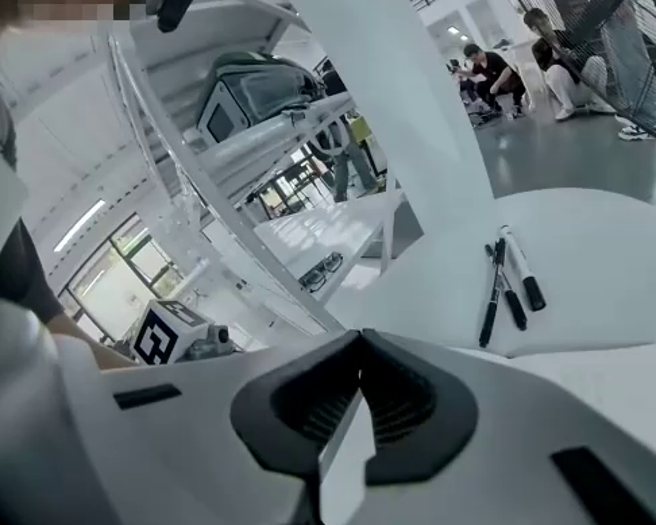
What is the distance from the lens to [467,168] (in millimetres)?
421

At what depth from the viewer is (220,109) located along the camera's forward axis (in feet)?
1.351

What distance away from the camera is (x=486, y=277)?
219 mm

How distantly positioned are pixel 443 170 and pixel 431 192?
81 mm

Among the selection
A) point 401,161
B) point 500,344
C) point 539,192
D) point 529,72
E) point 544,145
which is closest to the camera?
point 500,344

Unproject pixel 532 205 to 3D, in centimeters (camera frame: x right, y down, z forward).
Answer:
(32.9, -8.2, 22.1)

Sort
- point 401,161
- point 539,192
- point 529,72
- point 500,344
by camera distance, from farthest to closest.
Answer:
point 529,72, point 401,161, point 539,192, point 500,344

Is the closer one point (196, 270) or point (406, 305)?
point (406, 305)

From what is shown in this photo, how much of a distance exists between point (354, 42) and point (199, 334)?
64.0 centimetres

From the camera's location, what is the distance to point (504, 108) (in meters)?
1.412

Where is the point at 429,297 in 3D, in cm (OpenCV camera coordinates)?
(14.0, 5.3, 26.4)

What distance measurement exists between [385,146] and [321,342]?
1.842ft

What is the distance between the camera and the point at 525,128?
41.51 inches

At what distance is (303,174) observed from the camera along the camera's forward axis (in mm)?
3316

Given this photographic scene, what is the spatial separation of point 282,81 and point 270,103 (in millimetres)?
84

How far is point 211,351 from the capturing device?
8.22 inches

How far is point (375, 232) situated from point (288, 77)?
0.526m

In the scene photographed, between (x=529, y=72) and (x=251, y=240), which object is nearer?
(x=251, y=240)

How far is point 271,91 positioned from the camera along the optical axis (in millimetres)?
401

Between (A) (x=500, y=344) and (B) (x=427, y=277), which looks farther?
(B) (x=427, y=277)

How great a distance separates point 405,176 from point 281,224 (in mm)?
1156

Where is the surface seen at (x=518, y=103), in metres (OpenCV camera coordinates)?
(2.094, -1.753, 1.225)

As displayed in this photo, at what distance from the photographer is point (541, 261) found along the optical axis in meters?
0.169
